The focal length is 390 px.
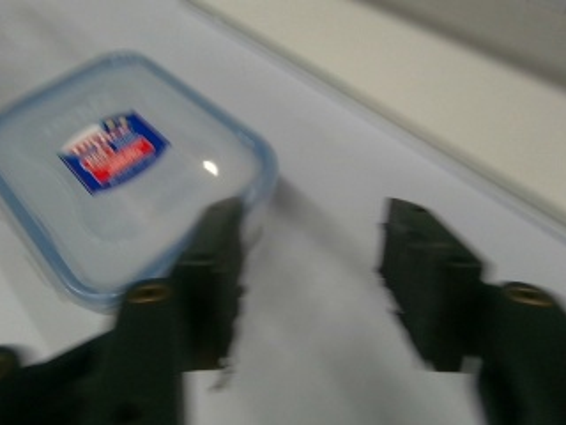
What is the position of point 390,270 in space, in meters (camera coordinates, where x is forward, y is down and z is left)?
(0.096, 0.014, -0.027)

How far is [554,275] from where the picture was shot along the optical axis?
172mm

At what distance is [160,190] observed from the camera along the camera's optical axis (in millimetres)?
143

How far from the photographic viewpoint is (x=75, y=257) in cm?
12.9

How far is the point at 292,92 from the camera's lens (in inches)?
9.76

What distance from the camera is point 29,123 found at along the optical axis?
0.166m

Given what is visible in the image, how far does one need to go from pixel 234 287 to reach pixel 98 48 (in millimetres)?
275

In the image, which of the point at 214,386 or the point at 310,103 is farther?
the point at 310,103

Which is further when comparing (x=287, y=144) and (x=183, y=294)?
(x=287, y=144)

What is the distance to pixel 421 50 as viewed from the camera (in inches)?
9.58

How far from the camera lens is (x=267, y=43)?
261 millimetres

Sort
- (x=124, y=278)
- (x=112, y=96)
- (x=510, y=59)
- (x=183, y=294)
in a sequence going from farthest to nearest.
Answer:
1. (x=510, y=59)
2. (x=112, y=96)
3. (x=124, y=278)
4. (x=183, y=294)

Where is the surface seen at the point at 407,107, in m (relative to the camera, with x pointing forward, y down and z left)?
(0.216, -0.059, -0.070)

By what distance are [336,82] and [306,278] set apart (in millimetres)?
126

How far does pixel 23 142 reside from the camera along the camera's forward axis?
159 mm

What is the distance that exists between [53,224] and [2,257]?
7.7cm

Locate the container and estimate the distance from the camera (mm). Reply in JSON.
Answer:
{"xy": [117, 167], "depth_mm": 148}

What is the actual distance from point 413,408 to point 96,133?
0.546 feet
